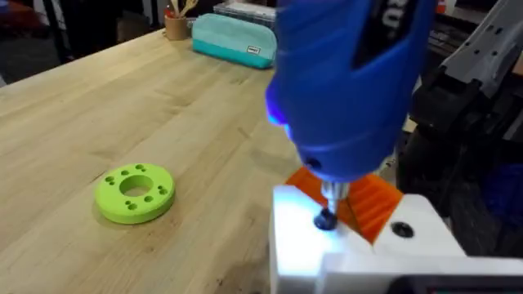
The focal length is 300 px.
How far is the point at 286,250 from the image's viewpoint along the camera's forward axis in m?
0.085

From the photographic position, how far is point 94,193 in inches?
13.56

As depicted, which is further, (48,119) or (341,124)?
(48,119)

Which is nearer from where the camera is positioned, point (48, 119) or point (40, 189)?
point (40, 189)

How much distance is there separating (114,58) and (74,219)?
1.453 feet

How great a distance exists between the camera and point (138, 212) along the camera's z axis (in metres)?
0.314

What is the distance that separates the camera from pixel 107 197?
1.059 feet

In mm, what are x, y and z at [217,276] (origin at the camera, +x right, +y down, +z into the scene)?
(-40, 121, 286)

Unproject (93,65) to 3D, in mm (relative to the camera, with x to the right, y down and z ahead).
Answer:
(-336, -171, 604)

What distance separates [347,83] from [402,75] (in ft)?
0.046

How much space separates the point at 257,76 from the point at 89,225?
0.458 meters

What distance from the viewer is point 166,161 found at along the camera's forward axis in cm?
40.4

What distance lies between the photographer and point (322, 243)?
8.6 centimetres

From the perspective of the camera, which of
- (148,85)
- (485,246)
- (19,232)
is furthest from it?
(485,246)

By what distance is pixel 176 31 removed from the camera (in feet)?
2.539

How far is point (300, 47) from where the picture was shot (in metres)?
0.076

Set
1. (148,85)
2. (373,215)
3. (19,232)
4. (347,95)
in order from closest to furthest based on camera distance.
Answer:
(347,95) < (373,215) < (19,232) < (148,85)

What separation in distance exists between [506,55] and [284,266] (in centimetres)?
45.0

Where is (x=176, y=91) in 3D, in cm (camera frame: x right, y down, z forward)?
(-15.6, -10.9, 55.9)

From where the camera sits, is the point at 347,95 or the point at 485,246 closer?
the point at 347,95

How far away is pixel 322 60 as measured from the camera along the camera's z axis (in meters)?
0.074

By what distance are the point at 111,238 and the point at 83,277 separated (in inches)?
1.73
